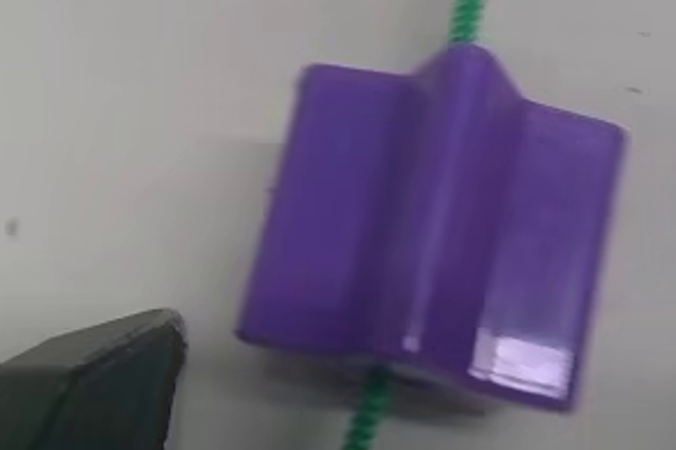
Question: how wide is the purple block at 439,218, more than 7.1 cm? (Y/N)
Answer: N

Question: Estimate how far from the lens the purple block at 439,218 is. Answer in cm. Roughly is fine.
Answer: Close to 8 cm.

